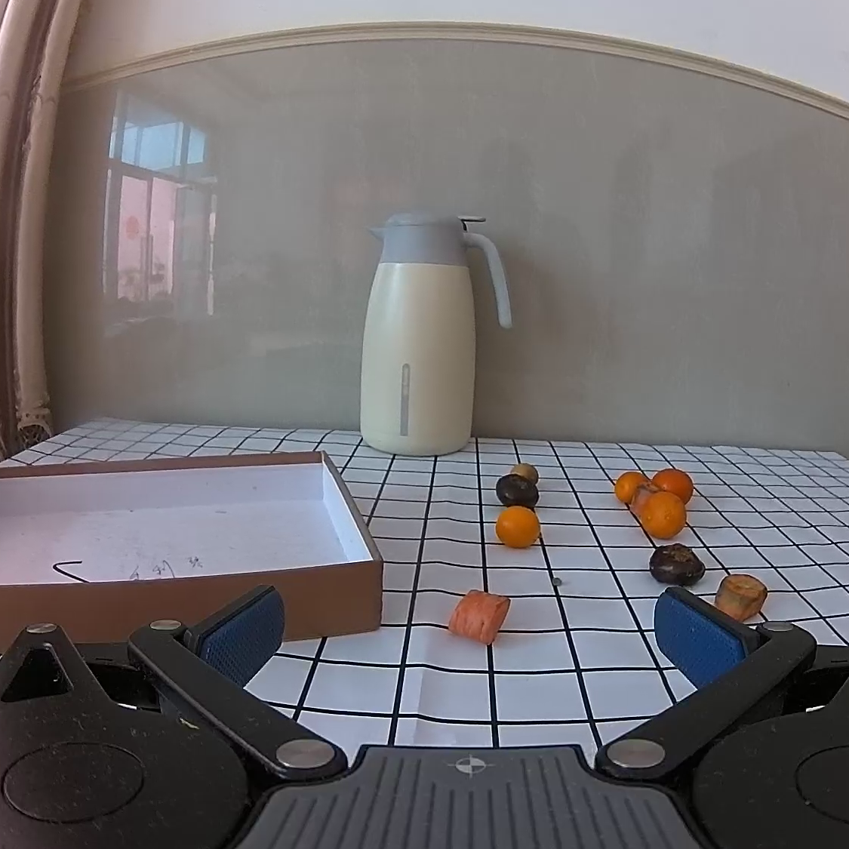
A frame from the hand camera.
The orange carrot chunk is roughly 1.1 inches across.
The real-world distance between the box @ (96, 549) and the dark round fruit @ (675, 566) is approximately 17.0 inches.
